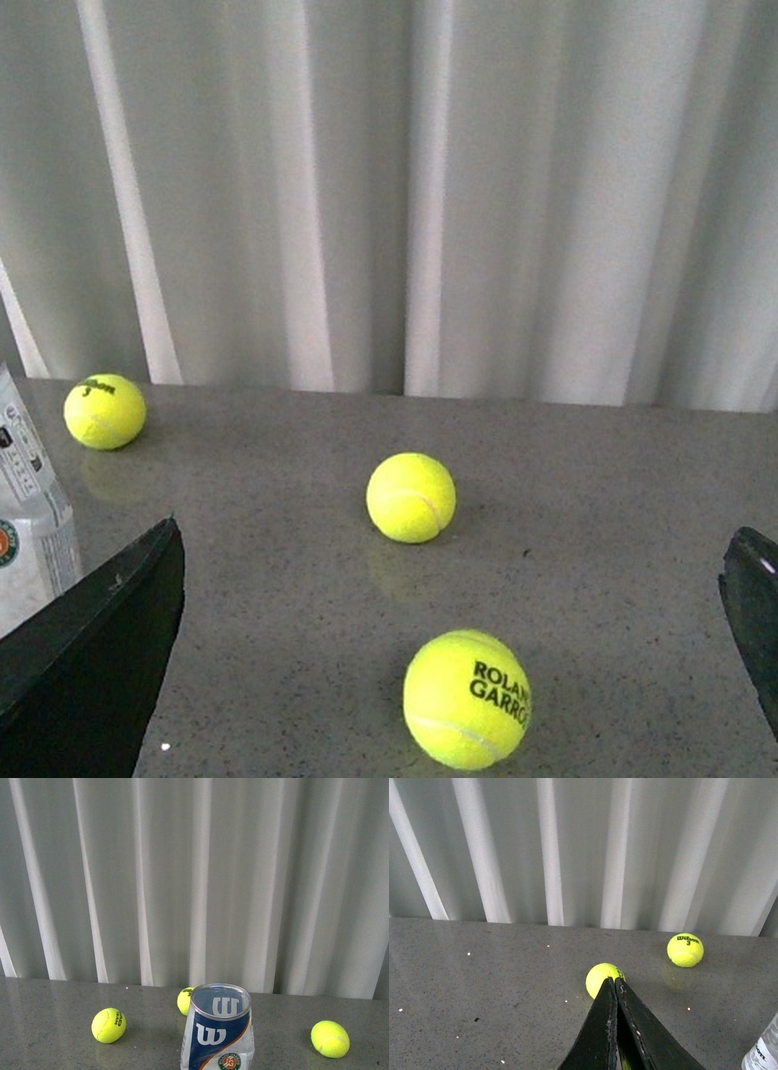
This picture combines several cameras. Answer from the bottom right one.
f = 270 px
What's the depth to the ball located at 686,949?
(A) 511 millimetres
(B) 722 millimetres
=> A
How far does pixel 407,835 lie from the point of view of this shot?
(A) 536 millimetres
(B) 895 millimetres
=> A
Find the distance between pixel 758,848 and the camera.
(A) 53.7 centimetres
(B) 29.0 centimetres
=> A
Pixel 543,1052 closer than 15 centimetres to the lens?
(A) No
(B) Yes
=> A
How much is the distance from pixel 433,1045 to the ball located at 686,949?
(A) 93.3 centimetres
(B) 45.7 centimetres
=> B
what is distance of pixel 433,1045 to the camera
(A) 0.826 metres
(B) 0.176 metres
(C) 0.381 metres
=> C
